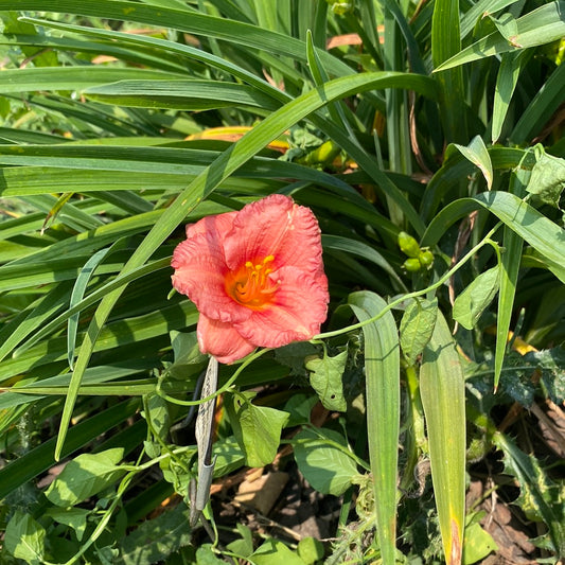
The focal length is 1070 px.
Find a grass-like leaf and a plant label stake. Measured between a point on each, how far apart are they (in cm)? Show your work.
Grass-like leaf: pixel (445, 434), depth ~ 66.9 cm
Plant label stake: pixel (205, 445), depth ~ 63.7 cm
Offset across the image ~ 14.8 cm
Depth offset = 66.9 - 63.7 = 3.2 cm
Distance = sqrt(offset across the image**2 + depth offset**2) = sqrt(14.8**2 + 3.2**2) = 15.1 cm
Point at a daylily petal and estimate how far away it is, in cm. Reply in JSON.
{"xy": [275, 235], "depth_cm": 66.0}
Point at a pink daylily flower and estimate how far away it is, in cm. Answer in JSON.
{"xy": [253, 277], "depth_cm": 67.2}
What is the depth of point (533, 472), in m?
0.76
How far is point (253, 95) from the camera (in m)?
0.75
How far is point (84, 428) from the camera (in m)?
0.77
